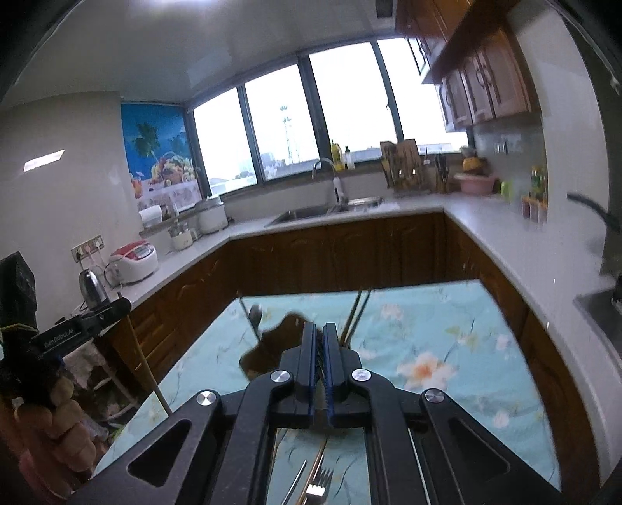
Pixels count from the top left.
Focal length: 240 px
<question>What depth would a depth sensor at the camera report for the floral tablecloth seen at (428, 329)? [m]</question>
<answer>~0.467 metres</answer>
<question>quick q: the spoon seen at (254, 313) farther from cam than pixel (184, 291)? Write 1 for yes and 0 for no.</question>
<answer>0</answer>
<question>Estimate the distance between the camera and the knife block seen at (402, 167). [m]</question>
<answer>~1.510 metres</answer>
